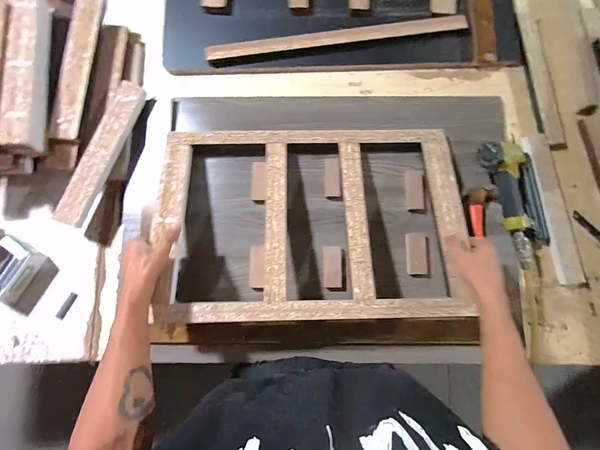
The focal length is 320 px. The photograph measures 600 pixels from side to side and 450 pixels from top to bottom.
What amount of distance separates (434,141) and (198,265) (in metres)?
0.53

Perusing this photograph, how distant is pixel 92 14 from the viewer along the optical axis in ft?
2.10

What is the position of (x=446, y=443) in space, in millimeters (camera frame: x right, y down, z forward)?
(138, 205, 304)

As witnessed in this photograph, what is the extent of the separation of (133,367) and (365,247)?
1.274 ft

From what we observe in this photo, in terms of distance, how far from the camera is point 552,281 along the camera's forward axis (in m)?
0.65

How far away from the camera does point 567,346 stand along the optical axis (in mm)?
638

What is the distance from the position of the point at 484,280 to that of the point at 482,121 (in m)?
0.36

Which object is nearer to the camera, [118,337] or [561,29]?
[118,337]

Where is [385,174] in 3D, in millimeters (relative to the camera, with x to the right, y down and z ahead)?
(179, -105, 676)

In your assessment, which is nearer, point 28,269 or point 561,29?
point 28,269

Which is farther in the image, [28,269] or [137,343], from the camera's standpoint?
[28,269]

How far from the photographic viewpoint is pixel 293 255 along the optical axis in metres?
0.65

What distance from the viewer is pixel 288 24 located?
719 millimetres

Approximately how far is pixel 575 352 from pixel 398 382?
0.48 meters

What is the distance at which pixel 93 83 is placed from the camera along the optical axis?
2.110ft

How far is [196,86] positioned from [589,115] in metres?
0.84

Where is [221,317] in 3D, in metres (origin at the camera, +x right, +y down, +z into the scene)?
(-0.128, 0.151, 0.526)

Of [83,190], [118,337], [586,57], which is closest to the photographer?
[118,337]

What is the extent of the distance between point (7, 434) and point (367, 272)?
5.476 feet

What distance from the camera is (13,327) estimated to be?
0.63 meters

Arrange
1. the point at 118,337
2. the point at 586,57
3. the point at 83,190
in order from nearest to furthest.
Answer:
the point at 118,337
the point at 83,190
the point at 586,57

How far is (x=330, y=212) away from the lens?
0.66m

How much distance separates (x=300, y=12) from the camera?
2.363 ft
